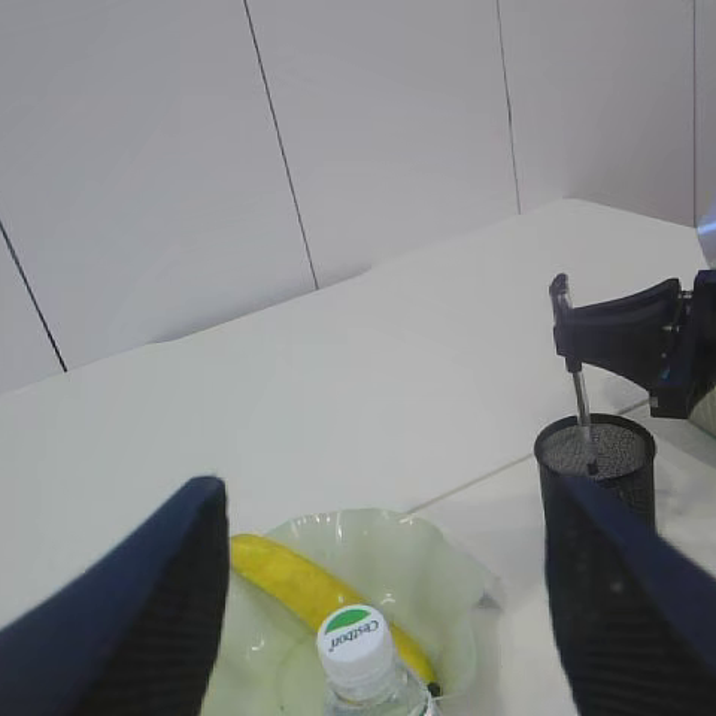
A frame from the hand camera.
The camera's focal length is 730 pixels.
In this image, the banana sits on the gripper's left.
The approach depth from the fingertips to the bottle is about 137 mm.
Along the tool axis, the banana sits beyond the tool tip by 338 mm.
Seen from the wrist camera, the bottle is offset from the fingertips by 5 mm to the left.
